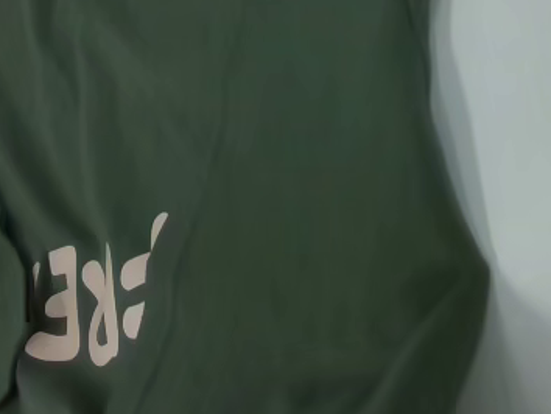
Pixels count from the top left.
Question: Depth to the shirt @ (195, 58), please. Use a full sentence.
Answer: The camera is separated from the shirt @ (195, 58) by 39 cm.

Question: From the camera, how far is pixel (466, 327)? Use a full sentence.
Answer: Pixel (466, 327) has a depth from the camera of 26 cm.

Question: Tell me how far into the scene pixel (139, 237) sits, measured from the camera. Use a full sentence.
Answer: Seen from the camera, pixel (139, 237) lies at a depth of 39 cm.

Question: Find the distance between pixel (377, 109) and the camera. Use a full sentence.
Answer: Along the camera's viewing axis, pixel (377, 109) is 30 cm out.

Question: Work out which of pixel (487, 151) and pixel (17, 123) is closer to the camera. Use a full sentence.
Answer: Of the two, pixel (487, 151) and pixel (17, 123), the one nearest the camera is pixel (487, 151).

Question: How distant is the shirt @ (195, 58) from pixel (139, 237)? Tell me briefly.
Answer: Straight-line distance, pixel (139, 237) to the shirt @ (195, 58): 8 cm.

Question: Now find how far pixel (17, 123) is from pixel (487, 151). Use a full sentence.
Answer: In the real scene, pixel (487, 151) and pixel (17, 123) are separated by 32 cm, point to point.

